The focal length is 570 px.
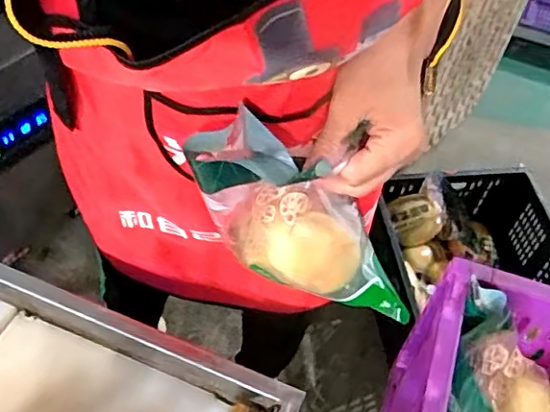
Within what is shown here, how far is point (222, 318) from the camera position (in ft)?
4.13

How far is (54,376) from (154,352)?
10.8 cm

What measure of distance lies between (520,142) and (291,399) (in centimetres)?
147.2

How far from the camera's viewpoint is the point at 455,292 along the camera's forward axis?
0.43 meters

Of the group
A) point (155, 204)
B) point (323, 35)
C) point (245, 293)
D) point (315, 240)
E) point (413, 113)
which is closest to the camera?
point (323, 35)

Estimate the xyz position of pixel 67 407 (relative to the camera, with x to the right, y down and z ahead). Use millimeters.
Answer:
(-211, 205, 563)

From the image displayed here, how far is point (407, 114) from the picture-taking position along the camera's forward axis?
0.38 meters

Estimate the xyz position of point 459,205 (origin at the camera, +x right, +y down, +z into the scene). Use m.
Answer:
(0.426, -0.001, 1.315)

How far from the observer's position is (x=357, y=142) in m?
0.39

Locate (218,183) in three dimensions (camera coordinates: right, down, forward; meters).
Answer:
(-0.041, -0.016, 0.409)

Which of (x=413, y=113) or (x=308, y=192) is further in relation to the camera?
(x=308, y=192)

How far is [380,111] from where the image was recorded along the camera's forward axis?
1.231 ft

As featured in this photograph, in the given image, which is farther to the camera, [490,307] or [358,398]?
[358,398]

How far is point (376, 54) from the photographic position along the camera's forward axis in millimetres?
373

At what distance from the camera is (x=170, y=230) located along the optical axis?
65.9 cm

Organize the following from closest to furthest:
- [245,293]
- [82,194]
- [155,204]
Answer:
[155,204], [82,194], [245,293]

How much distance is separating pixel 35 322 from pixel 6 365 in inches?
2.12

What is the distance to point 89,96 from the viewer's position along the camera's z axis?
0.49 metres

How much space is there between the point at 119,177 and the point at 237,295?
10.18 inches

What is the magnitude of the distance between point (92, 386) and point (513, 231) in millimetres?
1112

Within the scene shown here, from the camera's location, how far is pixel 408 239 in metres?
1.33

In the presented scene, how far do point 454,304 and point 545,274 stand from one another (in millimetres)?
947

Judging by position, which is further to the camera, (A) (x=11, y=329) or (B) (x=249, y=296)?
(B) (x=249, y=296)
